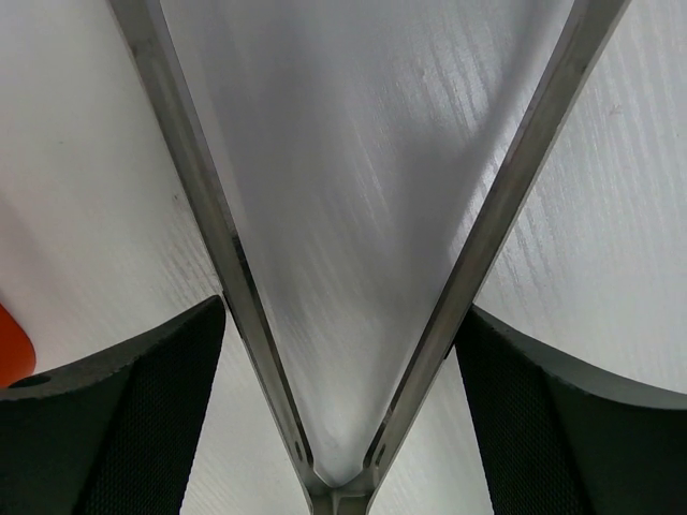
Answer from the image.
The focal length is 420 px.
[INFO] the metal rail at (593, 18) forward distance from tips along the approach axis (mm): 40
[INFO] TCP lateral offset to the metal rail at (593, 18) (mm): right by 70
